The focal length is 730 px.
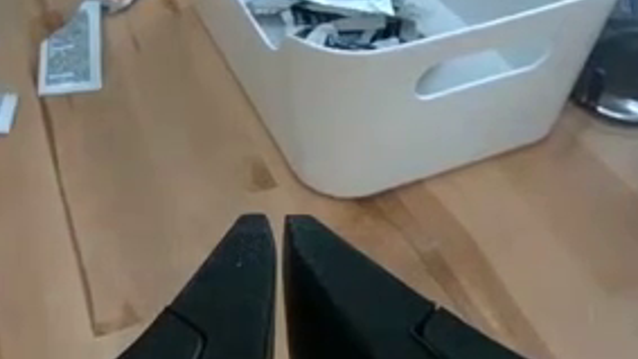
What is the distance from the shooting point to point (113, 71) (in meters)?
0.363

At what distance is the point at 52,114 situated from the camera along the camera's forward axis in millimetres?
340

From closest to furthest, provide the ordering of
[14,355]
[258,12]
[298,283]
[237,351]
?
[237,351], [298,283], [14,355], [258,12]

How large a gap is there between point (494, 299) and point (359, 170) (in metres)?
0.068

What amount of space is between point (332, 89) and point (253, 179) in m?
0.072

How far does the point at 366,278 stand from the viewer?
0.086m

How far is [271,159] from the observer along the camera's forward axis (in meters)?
0.324

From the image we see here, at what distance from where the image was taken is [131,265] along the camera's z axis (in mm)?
281

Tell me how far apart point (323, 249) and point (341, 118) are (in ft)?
0.579

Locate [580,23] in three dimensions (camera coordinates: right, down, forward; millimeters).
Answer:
(93, -57, 278)

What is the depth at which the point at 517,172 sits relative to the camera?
322 mm

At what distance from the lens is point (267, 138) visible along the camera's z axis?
1.089ft

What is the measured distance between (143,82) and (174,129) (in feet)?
0.132

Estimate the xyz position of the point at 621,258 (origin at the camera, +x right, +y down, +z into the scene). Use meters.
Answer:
(0.111, 0.029, 0.293)

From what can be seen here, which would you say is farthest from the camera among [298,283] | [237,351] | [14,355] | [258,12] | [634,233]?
[258,12]

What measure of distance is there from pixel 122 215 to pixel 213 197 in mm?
38

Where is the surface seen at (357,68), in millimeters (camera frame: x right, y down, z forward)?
(12, -37, 249)

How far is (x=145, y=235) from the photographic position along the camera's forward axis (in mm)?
291

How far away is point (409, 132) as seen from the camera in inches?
11.12

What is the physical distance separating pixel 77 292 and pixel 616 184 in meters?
0.220

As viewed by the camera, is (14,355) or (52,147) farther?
(52,147)

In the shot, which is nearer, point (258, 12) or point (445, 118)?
point (445, 118)

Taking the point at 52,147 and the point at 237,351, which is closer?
the point at 237,351
